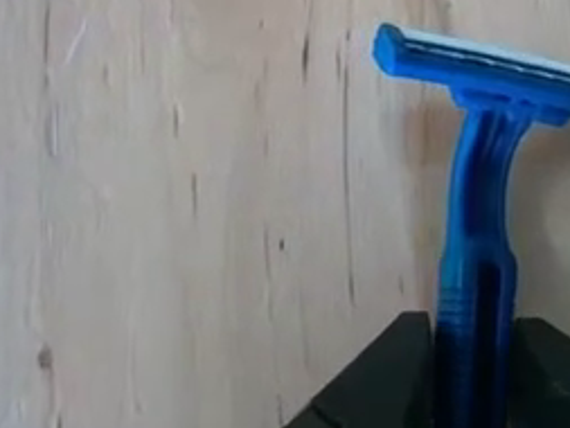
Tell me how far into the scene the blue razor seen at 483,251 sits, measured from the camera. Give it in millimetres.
103 mm
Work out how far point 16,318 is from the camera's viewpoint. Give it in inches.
4.7 in
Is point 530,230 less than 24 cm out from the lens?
Yes
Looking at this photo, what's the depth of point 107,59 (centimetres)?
12.5 cm
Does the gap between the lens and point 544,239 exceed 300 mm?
No
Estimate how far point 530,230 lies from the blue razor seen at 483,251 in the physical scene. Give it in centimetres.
1.1 cm
